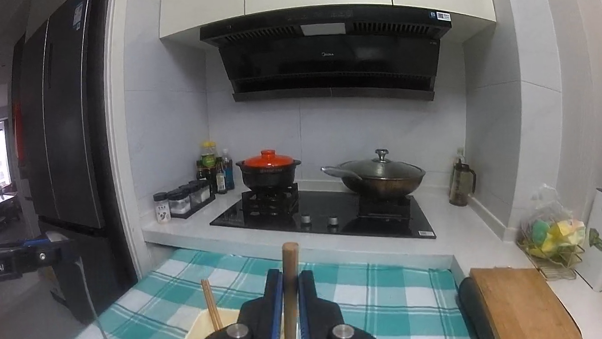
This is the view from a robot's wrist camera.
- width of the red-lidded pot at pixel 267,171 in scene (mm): 197
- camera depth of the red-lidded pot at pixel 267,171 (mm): 950
